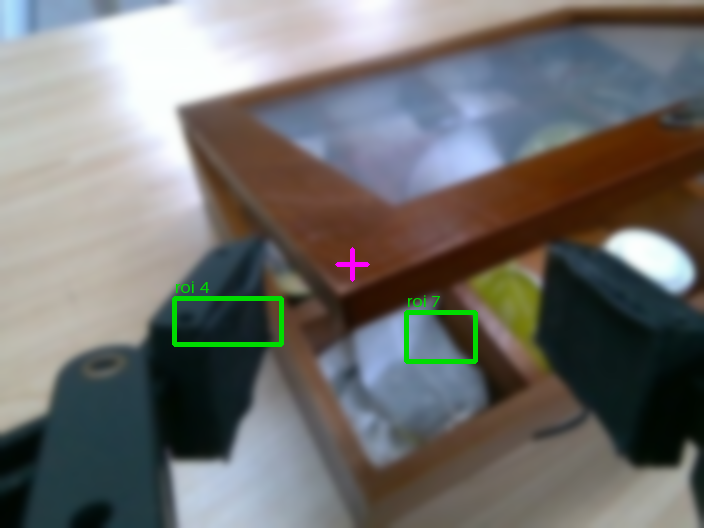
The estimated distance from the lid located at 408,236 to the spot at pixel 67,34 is 438 mm.
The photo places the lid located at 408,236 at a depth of 101 mm.
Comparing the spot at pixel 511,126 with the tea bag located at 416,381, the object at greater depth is the spot at pixel 511,126.
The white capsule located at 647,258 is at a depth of 208 mm.
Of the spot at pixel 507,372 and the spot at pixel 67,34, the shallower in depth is the spot at pixel 507,372.
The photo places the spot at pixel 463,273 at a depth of 109 mm.
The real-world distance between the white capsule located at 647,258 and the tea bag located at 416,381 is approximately 125 mm.
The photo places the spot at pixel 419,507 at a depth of 172 mm.
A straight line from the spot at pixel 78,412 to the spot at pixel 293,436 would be 139 mm long.
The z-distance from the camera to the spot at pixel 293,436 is 190 mm.
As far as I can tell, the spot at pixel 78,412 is 61 mm from the camera.
